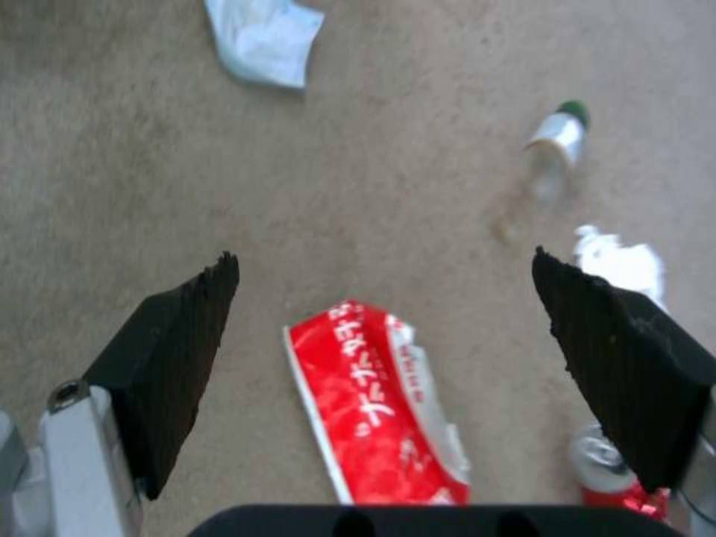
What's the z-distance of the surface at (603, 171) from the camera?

44.9 cm

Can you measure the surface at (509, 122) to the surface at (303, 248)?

27.9 cm

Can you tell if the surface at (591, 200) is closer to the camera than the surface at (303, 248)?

no

